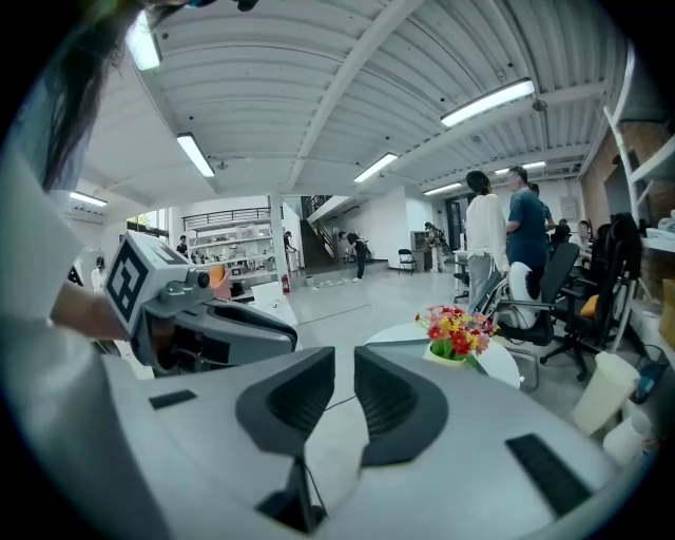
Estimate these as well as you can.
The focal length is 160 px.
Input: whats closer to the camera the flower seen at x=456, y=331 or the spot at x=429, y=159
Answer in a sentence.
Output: The flower seen at x=456, y=331 is in front.
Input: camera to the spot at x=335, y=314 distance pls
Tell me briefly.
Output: Roughly 7.9 ft.
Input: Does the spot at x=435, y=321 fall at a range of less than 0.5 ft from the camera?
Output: no
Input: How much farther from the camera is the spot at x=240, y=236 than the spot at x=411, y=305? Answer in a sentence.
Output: I'd say 2.4 ft.
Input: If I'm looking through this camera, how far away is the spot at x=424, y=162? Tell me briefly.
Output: About 10.4 ft from the camera.
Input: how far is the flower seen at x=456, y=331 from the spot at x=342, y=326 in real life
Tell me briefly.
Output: Close to 6.3 ft.
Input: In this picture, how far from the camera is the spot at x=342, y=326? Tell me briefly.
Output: Approximately 6.7 ft.
